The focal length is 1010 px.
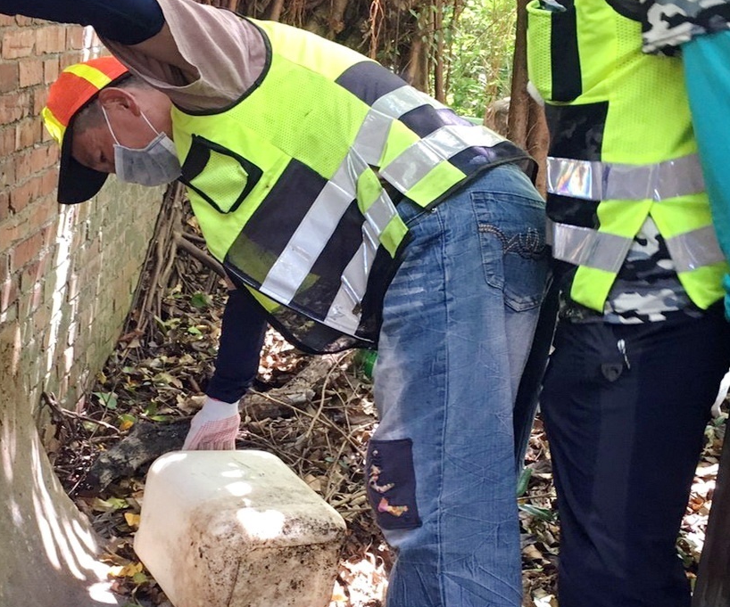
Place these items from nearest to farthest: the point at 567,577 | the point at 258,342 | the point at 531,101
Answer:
1. the point at 567,577
2. the point at 258,342
3. the point at 531,101

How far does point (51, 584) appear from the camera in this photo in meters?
2.88

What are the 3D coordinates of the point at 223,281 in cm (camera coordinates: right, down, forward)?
(-87, -14, 622)

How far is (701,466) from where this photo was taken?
418 centimetres

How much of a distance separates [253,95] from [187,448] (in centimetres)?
145

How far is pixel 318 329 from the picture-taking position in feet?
7.95

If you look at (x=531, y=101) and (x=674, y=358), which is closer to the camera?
(x=674, y=358)

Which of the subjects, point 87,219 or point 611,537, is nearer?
point 611,537

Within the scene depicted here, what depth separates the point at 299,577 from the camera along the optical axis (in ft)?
9.64

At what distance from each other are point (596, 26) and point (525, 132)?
3663 mm

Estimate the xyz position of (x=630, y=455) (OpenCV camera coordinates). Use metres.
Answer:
(0.53, 0.31, 2.05)

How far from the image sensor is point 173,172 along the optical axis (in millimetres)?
2590

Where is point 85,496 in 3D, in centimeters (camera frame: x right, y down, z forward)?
(-103, 71, 366)

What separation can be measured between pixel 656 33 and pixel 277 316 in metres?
1.07

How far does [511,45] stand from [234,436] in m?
8.21

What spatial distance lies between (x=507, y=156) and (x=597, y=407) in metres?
0.65

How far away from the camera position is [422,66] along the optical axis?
24.0ft

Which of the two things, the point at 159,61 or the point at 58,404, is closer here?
the point at 159,61

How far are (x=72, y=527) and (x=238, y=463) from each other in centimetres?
60

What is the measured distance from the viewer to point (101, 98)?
8.31 feet

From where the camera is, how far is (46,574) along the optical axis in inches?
113

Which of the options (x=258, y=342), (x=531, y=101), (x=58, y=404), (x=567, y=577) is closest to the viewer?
(x=567, y=577)

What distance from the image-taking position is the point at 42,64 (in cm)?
328
